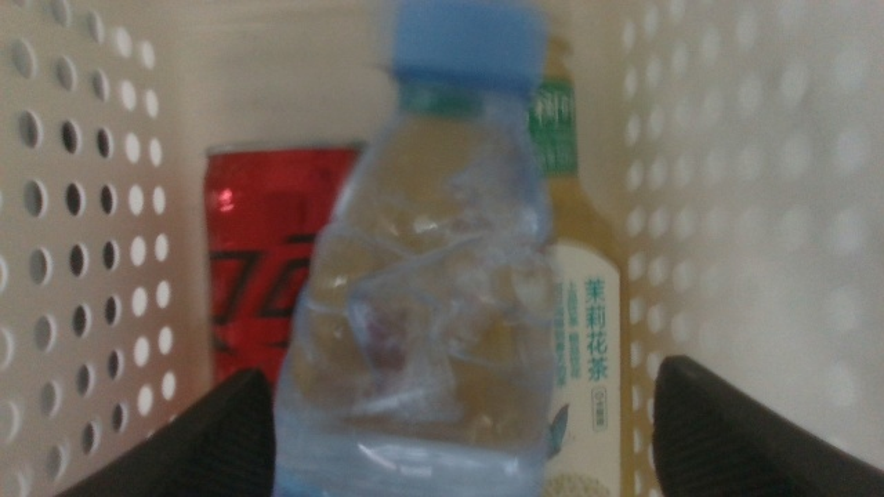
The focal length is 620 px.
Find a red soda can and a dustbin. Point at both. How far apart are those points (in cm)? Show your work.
Red soda can: pixel (264, 262), depth ~ 19.7 cm
Dustbin: pixel (83, 207), depth ~ 18.0 cm
Gap in the image plane ~ 4.9 cm
Depth gap = 19.7 - 18.0 = 1.7 cm
Total distance = sqrt(gap in the image plane**2 + depth gap**2) = sqrt(4.9**2 + 1.7**2) = 5.2 cm
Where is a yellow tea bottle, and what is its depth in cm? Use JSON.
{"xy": [587, 318], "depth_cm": 21.4}
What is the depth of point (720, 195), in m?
0.177
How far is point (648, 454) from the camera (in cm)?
22.0
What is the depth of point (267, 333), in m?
0.198
